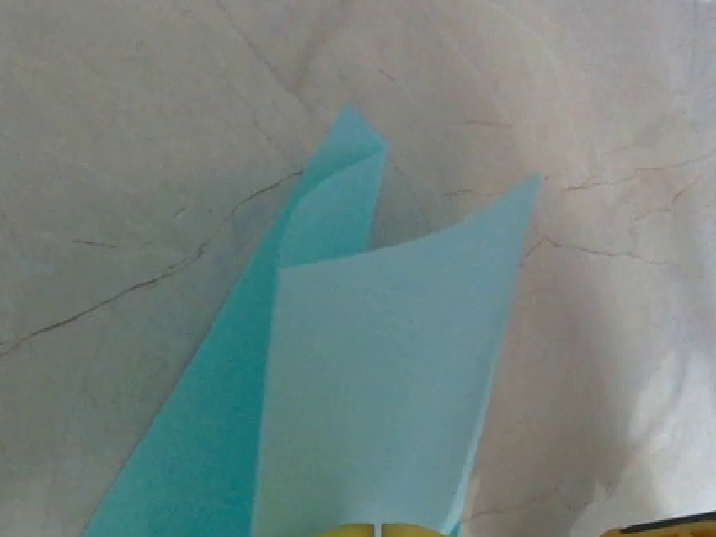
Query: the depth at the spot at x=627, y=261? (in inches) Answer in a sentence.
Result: In camera coordinates, the spot at x=627, y=261 has a depth of 9.2 inches.
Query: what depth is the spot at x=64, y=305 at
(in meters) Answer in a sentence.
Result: Along the camera's viewing axis, the spot at x=64, y=305 is 0.105 meters out.
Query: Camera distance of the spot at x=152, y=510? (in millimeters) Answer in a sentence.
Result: From the viewpoint of this photo, the spot at x=152, y=510 is 118 millimeters away.
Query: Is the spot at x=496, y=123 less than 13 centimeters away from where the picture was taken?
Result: no
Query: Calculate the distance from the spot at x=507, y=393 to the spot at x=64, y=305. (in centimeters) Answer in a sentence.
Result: The direct distance between the spot at x=507, y=393 and the spot at x=64, y=305 works out to 12.9 centimeters.
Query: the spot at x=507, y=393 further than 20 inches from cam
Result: no
